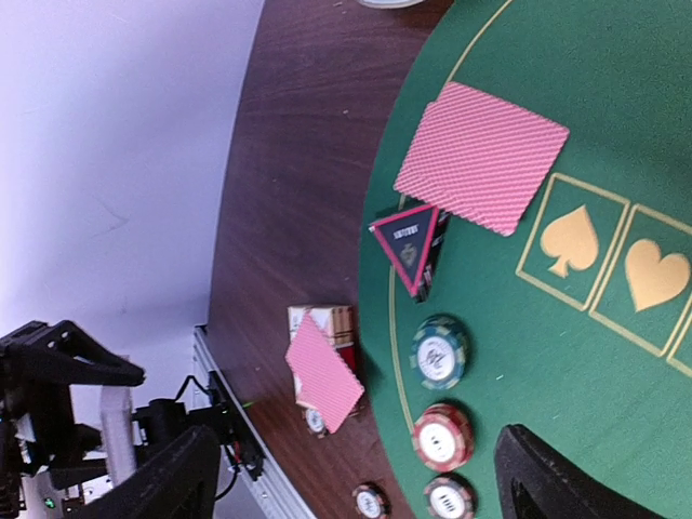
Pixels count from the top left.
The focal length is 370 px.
[request] If the gripper moves 25cm in the direction it points, is it still short of the green poker chip, or not? Reply YES or NO.
[reply] NO
[request] How far does the TCP still need to travel forward to reach the level of the red-black triangle marker?
[reply] Approx. 14.9cm
[request] if the hand moves 20cm straight ahead, does it still fall short of the card at <580, 218>
Reply YES or NO.
[reply] NO
[request] How far to the side of the end effector does the green poker chip lie?
[reply] 4.9cm right
